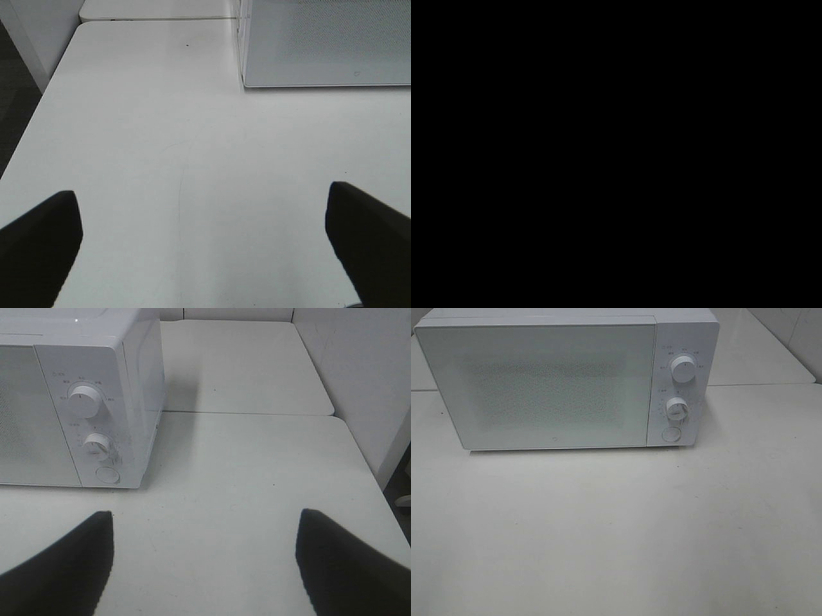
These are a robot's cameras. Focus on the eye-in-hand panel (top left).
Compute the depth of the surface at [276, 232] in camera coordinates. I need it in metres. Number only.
0.385
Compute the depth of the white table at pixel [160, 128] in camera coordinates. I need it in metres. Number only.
0.500
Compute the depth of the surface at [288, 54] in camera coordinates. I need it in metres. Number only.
0.484
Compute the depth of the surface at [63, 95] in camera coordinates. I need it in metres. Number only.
0.552
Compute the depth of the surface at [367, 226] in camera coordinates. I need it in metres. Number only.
0.098
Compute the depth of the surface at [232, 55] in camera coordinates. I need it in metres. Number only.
0.630
